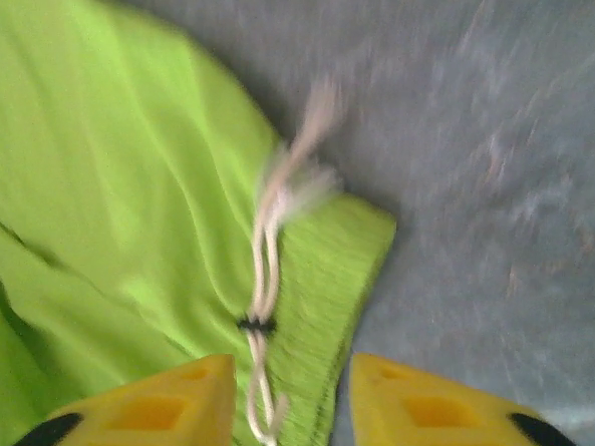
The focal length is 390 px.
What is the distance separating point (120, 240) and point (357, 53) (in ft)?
0.699

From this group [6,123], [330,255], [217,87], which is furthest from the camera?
[6,123]

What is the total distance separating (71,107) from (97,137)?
1.87 inches

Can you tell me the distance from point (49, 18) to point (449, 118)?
32.5 cm

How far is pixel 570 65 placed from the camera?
0.150 metres

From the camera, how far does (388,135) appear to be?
191 millimetres

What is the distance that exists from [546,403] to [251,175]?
17.6 centimetres

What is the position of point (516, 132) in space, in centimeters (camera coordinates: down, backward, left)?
(-3.8, -16.3, -9.1)

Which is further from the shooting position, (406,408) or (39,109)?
(39,109)

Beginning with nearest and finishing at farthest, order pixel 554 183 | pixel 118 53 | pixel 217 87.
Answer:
1. pixel 554 183
2. pixel 217 87
3. pixel 118 53

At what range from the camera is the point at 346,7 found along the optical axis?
0.191m

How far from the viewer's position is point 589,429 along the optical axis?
16.8 cm

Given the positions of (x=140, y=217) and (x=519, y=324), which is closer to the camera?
(x=519, y=324)

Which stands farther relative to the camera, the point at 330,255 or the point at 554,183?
the point at 330,255

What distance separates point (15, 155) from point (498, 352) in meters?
0.441

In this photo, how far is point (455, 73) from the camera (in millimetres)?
171

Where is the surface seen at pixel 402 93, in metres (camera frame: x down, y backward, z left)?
(-0.060, -0.184, -0.049)

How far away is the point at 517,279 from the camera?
172 millimetres

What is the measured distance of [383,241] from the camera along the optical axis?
0.602 feet

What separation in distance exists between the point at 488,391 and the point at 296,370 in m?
0.097

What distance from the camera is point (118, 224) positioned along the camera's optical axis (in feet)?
0.958

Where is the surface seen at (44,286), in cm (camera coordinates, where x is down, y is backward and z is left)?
(6.0, -36.3, 23.8)

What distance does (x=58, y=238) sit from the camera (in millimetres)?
359
